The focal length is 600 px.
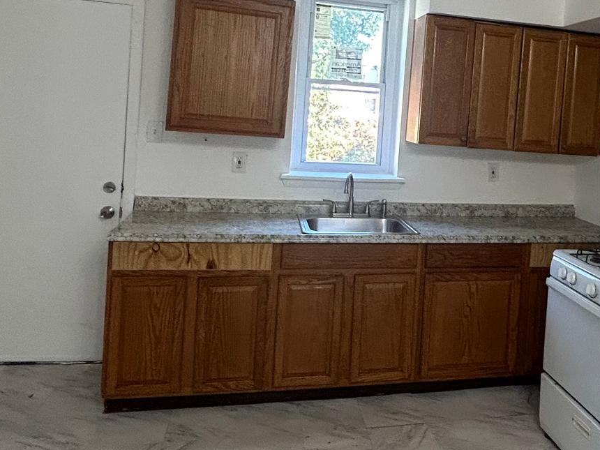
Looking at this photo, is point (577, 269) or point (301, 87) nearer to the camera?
point (577, 269)

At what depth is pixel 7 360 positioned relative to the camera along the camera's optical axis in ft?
12.5

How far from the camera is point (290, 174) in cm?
373

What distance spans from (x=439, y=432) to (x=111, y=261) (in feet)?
5.84

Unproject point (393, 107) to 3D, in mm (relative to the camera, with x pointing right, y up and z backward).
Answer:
(622, 773, -3774)

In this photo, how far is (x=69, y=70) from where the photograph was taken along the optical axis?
3.54 m

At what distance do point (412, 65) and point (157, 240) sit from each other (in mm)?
1789

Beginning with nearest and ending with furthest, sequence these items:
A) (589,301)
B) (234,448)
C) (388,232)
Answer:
(589,301) < (234,448) < (388,232)

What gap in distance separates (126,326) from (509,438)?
75.5 inches

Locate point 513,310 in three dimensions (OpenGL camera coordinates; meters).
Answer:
(1.22, -0.47, -3.33)

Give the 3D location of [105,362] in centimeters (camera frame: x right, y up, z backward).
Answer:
(-87, -61, -322)

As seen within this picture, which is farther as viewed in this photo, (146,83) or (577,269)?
(146,83)

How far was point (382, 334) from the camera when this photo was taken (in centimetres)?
332

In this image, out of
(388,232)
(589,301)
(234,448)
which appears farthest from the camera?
(388,232)

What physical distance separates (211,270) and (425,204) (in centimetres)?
144

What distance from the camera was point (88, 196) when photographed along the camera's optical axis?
144 inches

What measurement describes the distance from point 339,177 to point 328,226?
33cm

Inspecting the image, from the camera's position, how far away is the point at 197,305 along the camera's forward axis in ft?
10.5

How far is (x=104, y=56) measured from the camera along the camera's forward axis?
3.53 meters

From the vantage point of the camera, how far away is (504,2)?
3.22m

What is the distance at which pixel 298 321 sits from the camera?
327 cm

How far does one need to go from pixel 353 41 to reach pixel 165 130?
1.26 m

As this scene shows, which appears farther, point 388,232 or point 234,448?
point 388,232
